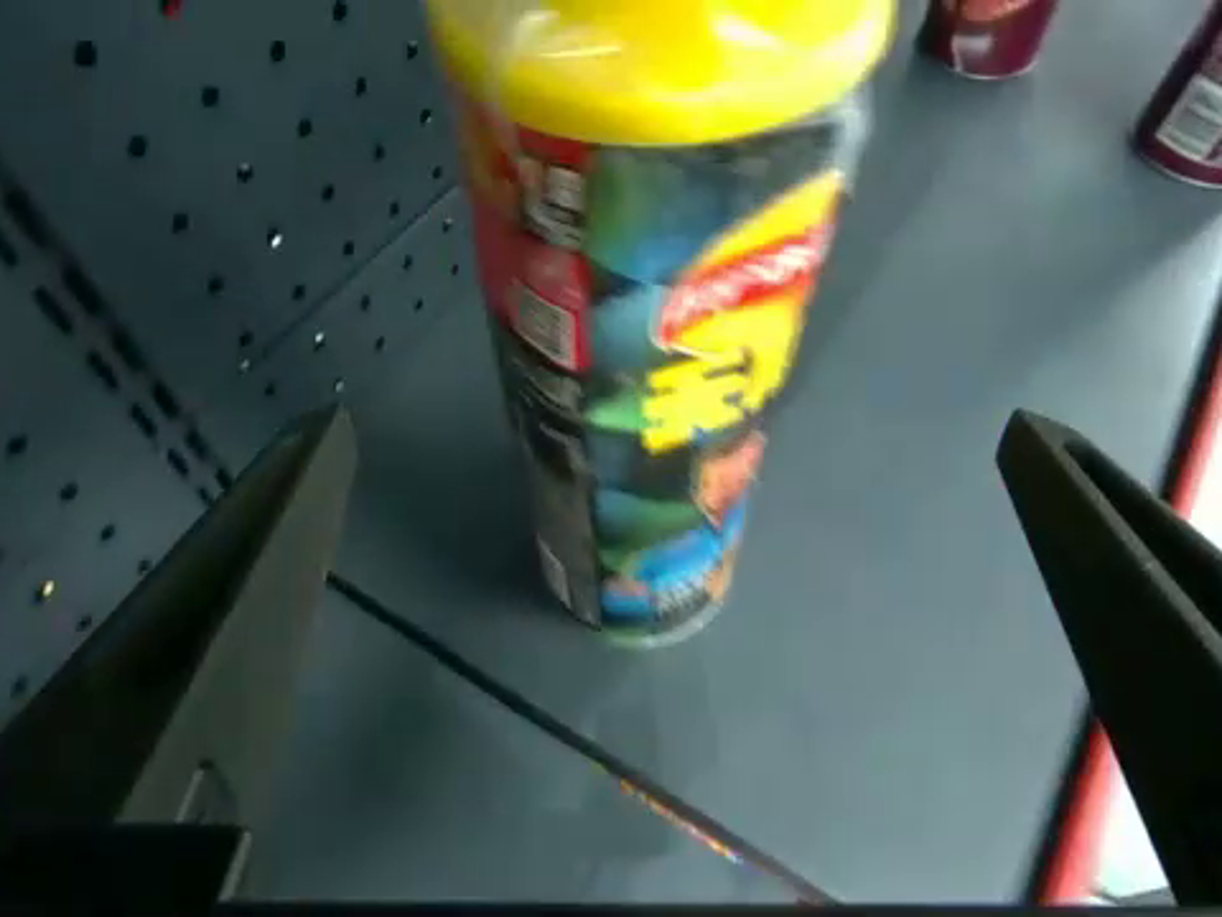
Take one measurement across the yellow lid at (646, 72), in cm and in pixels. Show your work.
Physical span ≈ 6.2 cm
Opposite edges: (451, 72), (866, 72)
Span in the image = 866 − 451 = 415 px
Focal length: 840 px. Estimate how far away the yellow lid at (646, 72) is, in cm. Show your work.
Distance = focal length × physical span / span in the image = 840 × 6.2 / 415 = 12.5 cm
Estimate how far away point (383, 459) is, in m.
0.330
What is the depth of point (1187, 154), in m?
0.410
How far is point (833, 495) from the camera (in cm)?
31.8
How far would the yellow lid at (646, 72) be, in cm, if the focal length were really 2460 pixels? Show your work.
Distance = focal length × physical span / span in the image = 2460 × 6.2 / 415 = 36.8 cm
